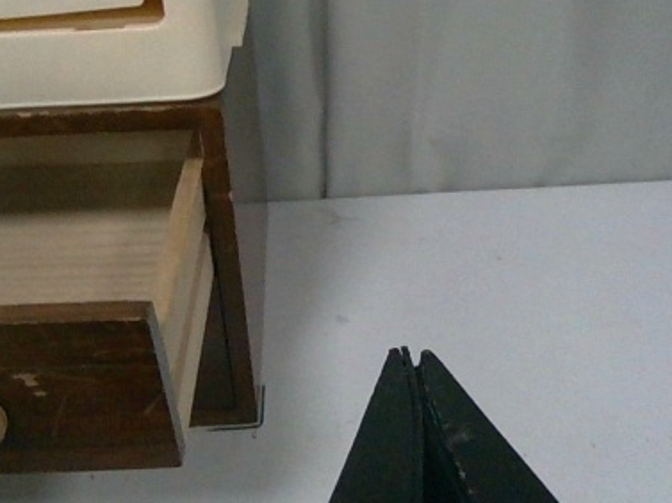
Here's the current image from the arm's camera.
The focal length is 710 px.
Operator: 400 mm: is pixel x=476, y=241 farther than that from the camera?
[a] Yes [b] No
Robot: [a]
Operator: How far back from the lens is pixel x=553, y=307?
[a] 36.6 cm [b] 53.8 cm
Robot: [b]
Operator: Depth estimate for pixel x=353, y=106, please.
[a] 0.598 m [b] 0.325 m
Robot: [a]
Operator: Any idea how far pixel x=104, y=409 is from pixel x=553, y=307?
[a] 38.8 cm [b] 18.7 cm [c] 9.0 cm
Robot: [a]
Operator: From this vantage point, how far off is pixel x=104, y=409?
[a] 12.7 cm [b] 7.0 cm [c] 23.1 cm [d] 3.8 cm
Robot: [c]
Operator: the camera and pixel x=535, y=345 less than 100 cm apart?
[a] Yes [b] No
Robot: [a]
